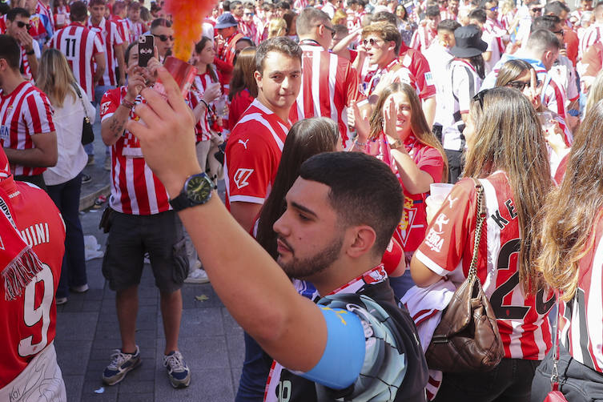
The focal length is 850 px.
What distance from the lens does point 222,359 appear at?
5.63 m

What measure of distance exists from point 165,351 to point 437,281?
2.56 meters

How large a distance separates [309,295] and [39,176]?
11.3 feet

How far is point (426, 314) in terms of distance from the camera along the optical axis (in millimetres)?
3045

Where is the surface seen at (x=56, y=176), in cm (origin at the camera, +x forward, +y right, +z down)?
(641, -188, -18)

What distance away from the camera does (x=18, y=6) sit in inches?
442

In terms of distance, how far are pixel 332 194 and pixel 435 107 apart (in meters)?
5.58

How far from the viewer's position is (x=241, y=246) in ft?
5.74

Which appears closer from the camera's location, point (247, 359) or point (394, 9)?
point (247, 359)

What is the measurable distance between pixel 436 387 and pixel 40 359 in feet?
4.83

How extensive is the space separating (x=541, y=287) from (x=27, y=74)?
7.37 meters

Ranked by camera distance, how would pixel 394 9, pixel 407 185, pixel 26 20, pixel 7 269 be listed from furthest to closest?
pixel 394 9, pixel 26 20, pixel 407 185, pixel 7 269

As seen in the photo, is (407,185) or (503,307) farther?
(407,185)

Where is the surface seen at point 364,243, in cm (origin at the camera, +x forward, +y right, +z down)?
(214, 15, 10)

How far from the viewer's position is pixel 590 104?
453cm

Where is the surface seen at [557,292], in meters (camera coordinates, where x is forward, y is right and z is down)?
(3.27, 0.94, 0.33)

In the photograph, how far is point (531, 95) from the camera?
6.13 metres

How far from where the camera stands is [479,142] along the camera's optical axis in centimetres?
355

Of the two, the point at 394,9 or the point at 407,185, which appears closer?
the point at 407,185

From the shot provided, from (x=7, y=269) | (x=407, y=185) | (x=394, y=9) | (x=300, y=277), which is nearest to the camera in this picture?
(x=300, y=277)

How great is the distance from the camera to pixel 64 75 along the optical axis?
6551 millimetres

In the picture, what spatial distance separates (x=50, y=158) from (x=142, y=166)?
0.85 meters

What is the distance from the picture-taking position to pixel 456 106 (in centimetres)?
806
